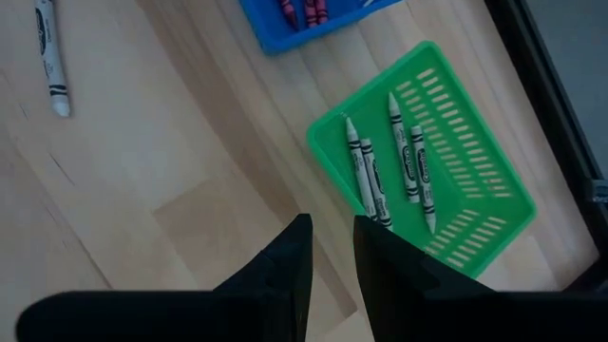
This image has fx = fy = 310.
Operator check: the green basket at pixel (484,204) left or right of TCP?
Answer: Right.
Teleop question: on the wrist feed, do I drive up or down to aim at the white crayon at pixel (47,51)?
Answer: Up.
Compute the lateral displacement of the white crayon at pixel (47,51) from the center of the fingertips. Use m.
Answer: Left: 0.175 meters.
How deep is the white crayon at pixel (47,51) relative to the fingertips, in the gripper's pointing direction? Use m.
Answer: ~0.113 meters.
